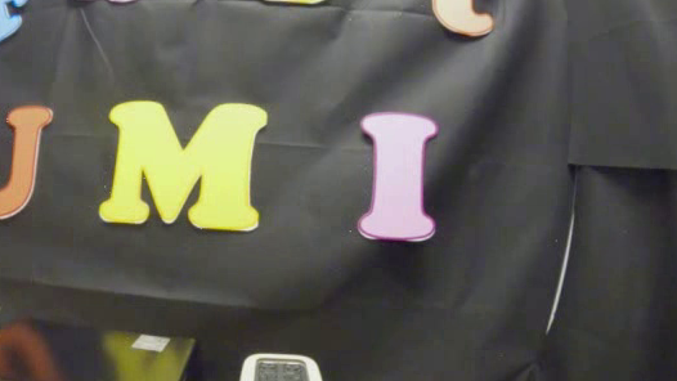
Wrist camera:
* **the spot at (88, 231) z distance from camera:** 76.2 cm
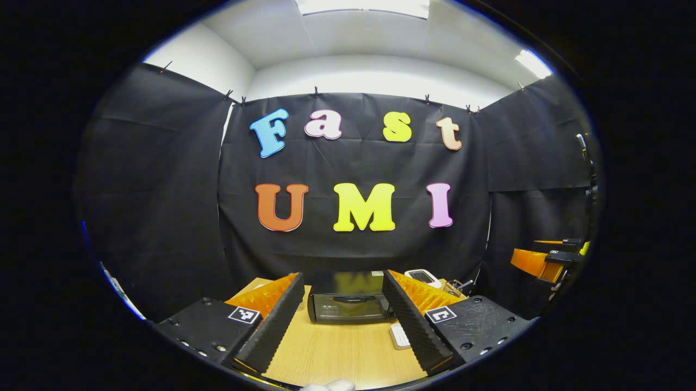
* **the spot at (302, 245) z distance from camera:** 87.3 cm
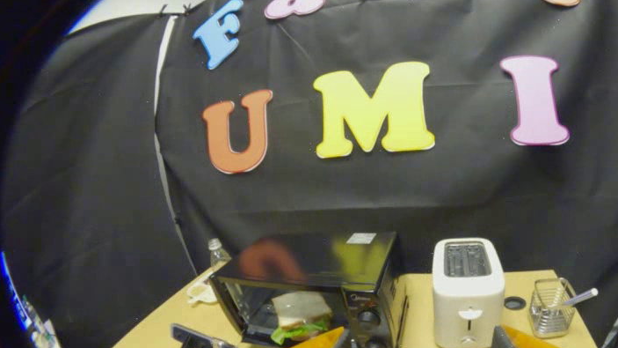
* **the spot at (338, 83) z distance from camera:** 82.6 cm
